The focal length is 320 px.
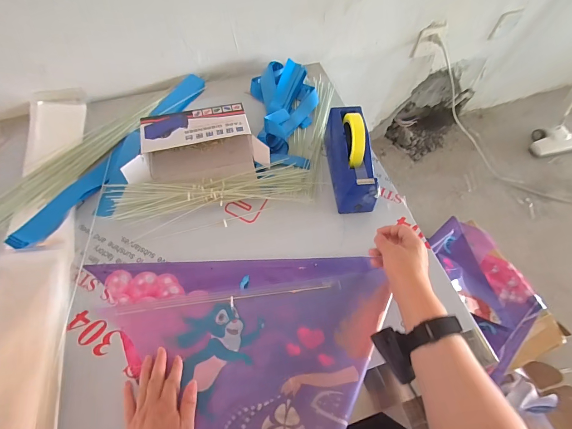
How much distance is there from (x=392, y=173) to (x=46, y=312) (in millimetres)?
1110

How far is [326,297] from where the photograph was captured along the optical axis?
55.2 centimetres

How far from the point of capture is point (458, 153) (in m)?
1.29

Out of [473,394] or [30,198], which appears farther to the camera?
[30,198]

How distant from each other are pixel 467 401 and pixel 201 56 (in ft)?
2.73

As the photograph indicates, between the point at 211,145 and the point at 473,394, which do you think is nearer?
the point at 473,394

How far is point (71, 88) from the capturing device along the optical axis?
0.73 meters

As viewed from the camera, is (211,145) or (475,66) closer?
(211,145)

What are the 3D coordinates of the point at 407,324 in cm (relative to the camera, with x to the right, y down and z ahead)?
(15.8, 14.3, 42.2)

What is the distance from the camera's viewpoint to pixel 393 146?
1299 mm

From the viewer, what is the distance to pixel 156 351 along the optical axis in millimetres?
499

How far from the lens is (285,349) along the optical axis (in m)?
0.51

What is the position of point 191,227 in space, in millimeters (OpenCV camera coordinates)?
(-179, 24, 611)

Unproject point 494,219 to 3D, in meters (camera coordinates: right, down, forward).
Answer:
(0.753, 0.019, 1.174)

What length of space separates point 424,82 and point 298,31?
552mm

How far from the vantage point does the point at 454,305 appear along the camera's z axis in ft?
1.86

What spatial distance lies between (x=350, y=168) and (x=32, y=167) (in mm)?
633

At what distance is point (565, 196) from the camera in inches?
46.38

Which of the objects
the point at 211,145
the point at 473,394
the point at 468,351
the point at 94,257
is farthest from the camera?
the point at 211,145

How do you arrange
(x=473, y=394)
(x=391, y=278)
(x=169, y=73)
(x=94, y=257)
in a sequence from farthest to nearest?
(x=169, y=73)
(x=94, y=257)
(x=391, y=278)
(x=473, y=394)

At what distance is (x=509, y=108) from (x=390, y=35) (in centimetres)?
85.8

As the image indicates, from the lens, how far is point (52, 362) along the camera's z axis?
48.5 centimetres

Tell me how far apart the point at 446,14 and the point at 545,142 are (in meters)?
0.71
